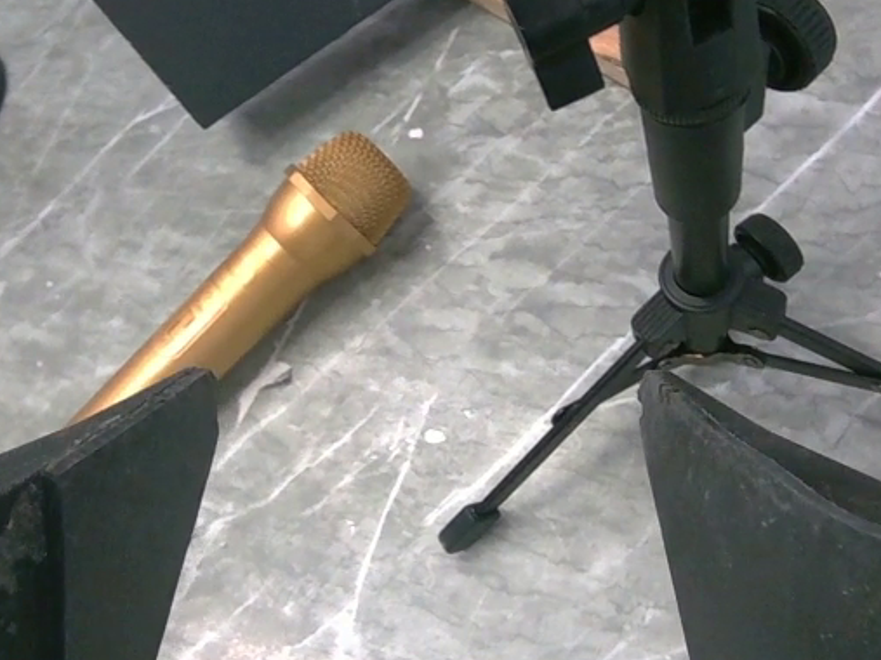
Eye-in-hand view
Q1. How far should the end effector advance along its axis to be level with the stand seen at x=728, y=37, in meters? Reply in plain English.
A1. Roughly 0.030 m ahead of the tips.

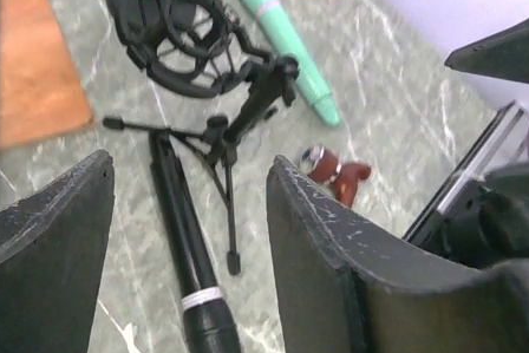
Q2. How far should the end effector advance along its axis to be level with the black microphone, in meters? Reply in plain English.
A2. Roughly 0.047 m ahead of the tips.

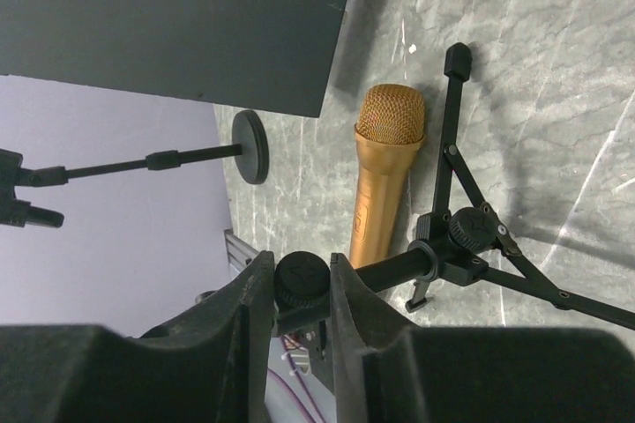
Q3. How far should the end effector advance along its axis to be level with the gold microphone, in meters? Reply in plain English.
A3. Roughly 0.118 m ahead of the tips.

